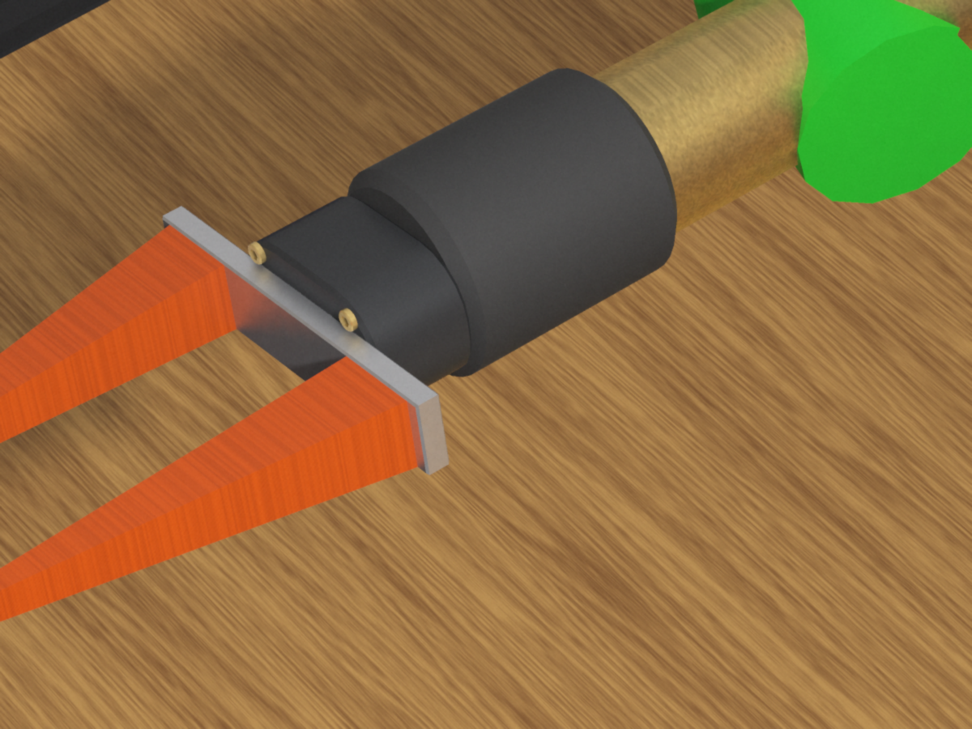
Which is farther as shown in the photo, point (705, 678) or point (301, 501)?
point (705, 678)

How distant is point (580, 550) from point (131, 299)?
397mm

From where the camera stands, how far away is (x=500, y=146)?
0.817 metres

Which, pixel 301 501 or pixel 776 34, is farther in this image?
pixel 776 34

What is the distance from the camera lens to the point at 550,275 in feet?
2.674

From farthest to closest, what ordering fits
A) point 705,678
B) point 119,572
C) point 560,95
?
point 705,678 → point 560,95 → point 119,572

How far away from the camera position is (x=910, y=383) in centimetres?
123.6

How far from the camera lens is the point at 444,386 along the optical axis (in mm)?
1240

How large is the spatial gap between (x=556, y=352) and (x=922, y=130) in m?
0.392

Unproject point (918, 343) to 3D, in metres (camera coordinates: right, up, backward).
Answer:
(0.143, 0.007, -1.247)

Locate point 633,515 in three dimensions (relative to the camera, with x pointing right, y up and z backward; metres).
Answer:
(0.047, -0.048, -1.201)

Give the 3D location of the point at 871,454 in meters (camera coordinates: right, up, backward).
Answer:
(0.124, -0.029, -1.216)

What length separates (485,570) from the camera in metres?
1.188

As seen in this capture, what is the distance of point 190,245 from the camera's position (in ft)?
2.718

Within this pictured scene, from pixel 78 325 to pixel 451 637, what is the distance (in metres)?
0.377

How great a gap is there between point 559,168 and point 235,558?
0.403 metres

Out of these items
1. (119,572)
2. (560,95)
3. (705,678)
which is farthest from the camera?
(705,678)

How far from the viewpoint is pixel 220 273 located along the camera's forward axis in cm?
82.2

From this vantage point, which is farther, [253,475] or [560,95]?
[560,95]

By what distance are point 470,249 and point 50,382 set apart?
94 millimetres

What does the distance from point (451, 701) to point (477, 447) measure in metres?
0.102

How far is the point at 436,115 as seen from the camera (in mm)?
1324

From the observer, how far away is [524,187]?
2.663ft
